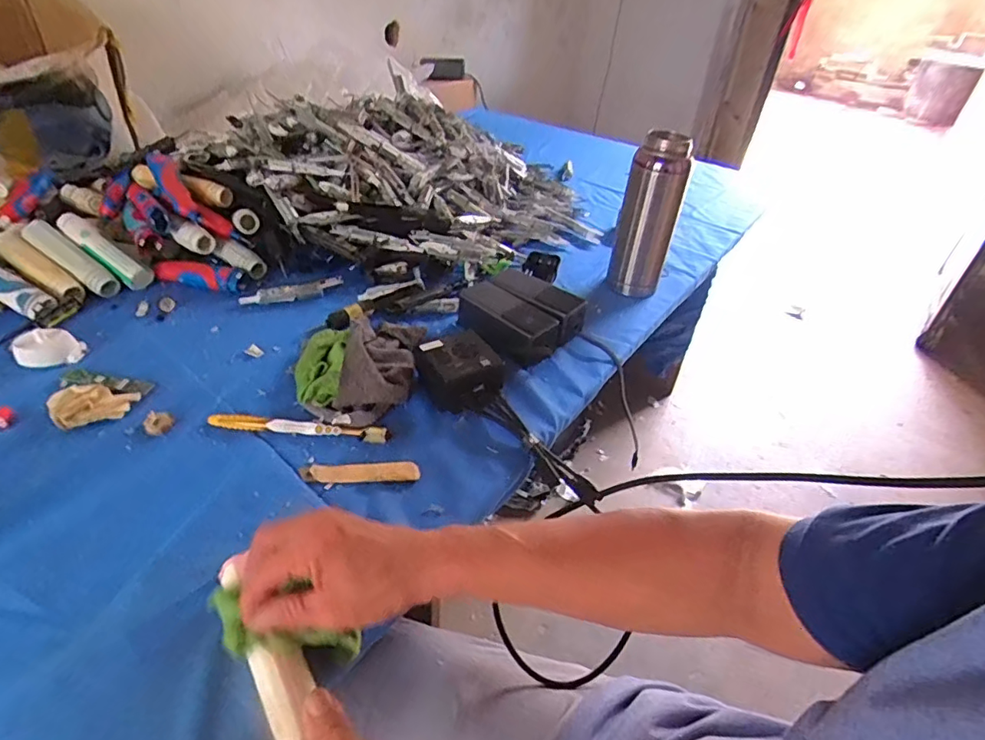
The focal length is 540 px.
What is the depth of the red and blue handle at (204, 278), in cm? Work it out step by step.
Opposite edges: (154, 267), (241, 281)
True span across the view ≈ 11.9 cm
Span in pixels = √((241 - 154)² + (281 - 267)²) = 88 px
Depth = focal length · true span / span in pixels = 540 · 11.9 / 88 = 73.0 cm
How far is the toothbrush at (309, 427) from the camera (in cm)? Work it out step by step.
Opposite edges: (206, 419), (389, 436)
True span across the view ≈ 18.2 cm
Span in pixels = √((389 - 206)² + (436 - 419)²) = 184 px
Depth = focal length · true span / span in pixels = 540 · 18.2 / 184 = 53.4 cm
